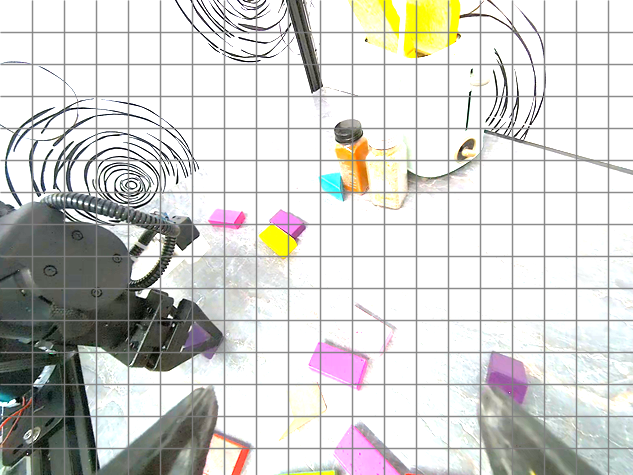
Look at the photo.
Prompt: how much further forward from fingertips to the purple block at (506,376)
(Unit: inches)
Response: 4.4 in

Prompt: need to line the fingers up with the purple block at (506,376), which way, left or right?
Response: right

